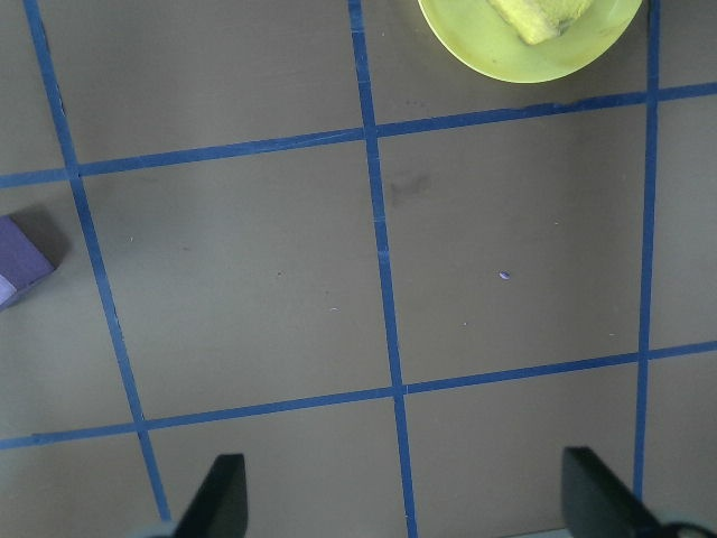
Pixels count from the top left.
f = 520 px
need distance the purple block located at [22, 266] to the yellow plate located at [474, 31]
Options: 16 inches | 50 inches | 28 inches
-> 16 inches
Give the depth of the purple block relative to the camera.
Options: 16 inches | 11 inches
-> 16 inches
